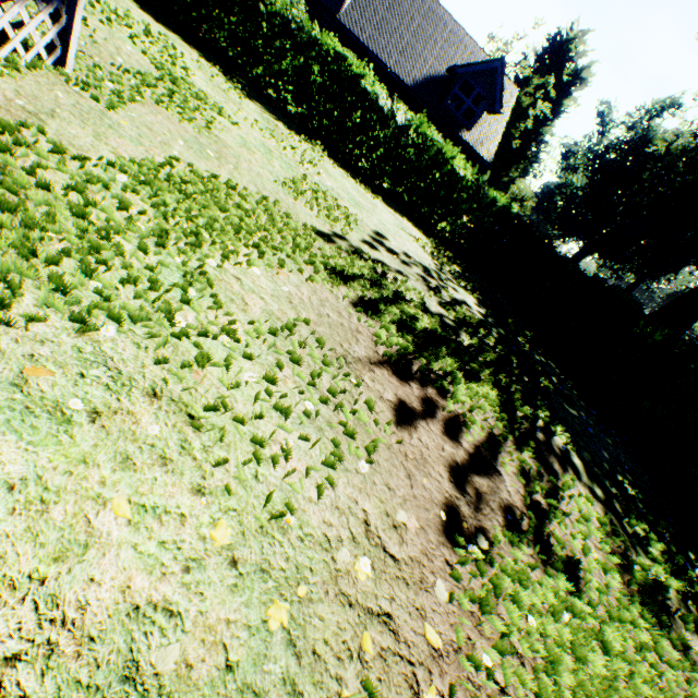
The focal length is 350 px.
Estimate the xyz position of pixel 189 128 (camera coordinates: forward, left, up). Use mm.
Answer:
(5277, 2416, 3340)

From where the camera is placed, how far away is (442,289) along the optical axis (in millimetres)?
7316

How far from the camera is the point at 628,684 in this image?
2.33m

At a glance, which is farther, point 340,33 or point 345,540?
point 340,33

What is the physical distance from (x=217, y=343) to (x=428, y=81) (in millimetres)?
22166

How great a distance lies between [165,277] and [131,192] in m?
1.16

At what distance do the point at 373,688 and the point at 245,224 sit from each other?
13.2 ft

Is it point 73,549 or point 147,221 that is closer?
point 73,549

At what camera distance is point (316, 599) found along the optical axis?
162 cm

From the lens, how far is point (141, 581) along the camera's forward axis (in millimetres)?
1303

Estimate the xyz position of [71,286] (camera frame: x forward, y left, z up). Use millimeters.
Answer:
(1946, 1548, 350)

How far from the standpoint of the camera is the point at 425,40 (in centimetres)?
1903

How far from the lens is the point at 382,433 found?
2.83 m

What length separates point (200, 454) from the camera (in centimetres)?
178

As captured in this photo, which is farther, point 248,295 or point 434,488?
point 248,295

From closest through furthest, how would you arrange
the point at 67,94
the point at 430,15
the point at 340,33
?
the point at 67,94 → the point at 340,33 → the point at 430,15

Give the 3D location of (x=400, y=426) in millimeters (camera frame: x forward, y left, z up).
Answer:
(3104, -461, -693)

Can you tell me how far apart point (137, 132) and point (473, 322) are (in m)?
6.04

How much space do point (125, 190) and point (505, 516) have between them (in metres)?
4.38

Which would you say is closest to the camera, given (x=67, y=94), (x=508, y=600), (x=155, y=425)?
(x=155, y=425)

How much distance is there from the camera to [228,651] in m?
1.31

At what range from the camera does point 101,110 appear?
3939mm

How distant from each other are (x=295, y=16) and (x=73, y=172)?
10547 millimetres
